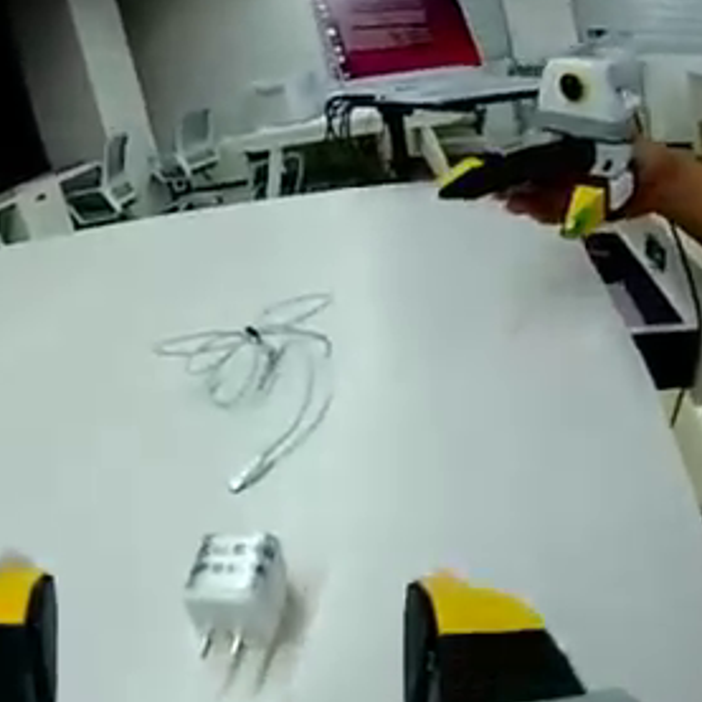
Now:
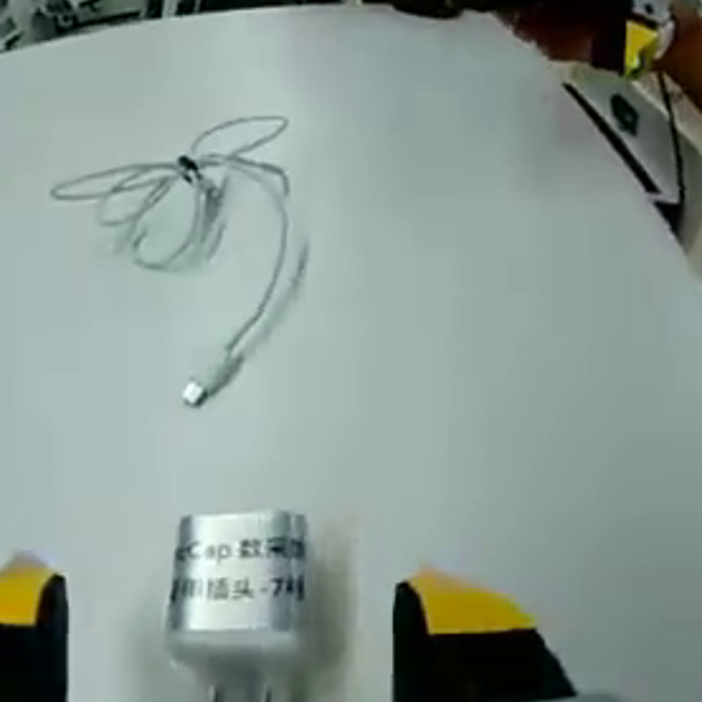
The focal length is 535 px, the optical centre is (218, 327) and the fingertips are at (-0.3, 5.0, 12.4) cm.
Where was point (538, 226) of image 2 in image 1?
[518, 368]
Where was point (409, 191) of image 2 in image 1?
[418, 347]
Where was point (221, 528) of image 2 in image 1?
[227, 539]
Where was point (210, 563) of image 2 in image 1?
[216, 556]
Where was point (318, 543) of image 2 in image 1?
[291, 569]
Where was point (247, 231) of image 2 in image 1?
[295, 380]
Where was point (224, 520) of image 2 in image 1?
[230, 536]
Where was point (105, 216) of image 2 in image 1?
[190, 368]
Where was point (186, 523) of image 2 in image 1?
[207, 537]
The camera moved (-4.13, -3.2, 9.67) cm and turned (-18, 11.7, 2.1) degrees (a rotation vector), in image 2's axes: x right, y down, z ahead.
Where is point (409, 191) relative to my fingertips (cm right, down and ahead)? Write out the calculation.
Same point in image 1: (418, 347)
Lens distortion: large, but it mostly cancels out here
Corrected for the turn = (418, 347) rotated by (18, -11.7, -2.1) degrees = (303, 173)
Disparity in x = 303 - 409 = -106 px
Pixels from centre = 303 - 218 = 85 px
Depth = (focal length · move right - pixels from centre · move ahead) / disparity = (535 · (-4.13) - 85 · 9.67) / (-106) = (-2209.55 - 821.95) / (-106) = -3031.5 / (-106) = 28.6 cm
Right of the camera ≈ 10.9 cm
Down from the camera ≈ -7.8 cm
From the fingertips = (right, down, depth) - fingertips = (10.9, -7.8, 28.6) - (-0.3, 5.0, 12.4) = (11.2, -12.8, 16.2) cm
Would the fingertips close on that exact spot? no
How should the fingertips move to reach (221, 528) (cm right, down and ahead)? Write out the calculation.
Same point in image 1: (227, 539)
Lens distortion: small
Corrected for the turn = (227, 539) rotated by (18, -11.7, -2.1) degrees = (123, 364)
Disparity in y = 364 - 528 = -164 px
Pixels from centre = 364 - 327 = 37 px
Depth = (focal length · move down - pixels from centre · move ahead) / disparity = (535 · (-3.2) - 37 · 9.67) / (-164) = (-1712 - 357.79) / (-164) = -2069.79 / (-164) = 12.6 cm
Right of the camera ≈ 0.1 cm
Down from the camera ≈ 5.0 cm
From the fingertips = (right, down, depth) - fingertips = (0.1, 5.0, 12.6) - (-0.3, 5.0, 12.4) = (0.4, 0.0, 0.2) cm
Would the fingertips close on that exact spot? yes
